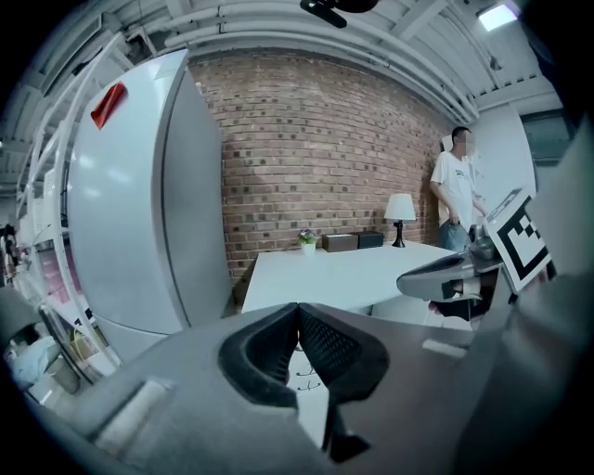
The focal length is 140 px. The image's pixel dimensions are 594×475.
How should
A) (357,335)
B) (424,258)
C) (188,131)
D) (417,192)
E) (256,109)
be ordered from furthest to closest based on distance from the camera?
(417,192) → (256,109) → (424,258) → (188,131) → (357,335)

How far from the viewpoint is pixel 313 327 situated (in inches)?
3.33

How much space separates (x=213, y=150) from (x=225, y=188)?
0.244m

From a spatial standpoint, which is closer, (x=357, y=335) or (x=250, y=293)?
(x=357, y=335)

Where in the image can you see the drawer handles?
(307, 377)

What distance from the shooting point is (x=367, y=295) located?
37.4 cm

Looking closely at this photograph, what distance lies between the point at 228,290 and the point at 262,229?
424 mm

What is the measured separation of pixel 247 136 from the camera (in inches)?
29.54

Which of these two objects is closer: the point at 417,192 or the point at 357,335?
the point at 357,335

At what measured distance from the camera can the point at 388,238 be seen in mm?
1050

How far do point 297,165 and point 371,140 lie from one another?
0.657m

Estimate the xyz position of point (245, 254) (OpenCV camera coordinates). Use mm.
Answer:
(-333, 116, 855)

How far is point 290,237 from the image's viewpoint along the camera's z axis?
895 mm

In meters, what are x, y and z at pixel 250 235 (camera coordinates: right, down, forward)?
(-0.297, -0.007, 0.844)

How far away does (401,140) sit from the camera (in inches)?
37.65

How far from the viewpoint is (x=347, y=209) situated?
941mm

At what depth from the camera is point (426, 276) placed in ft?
0.424

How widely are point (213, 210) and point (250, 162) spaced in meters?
0.379
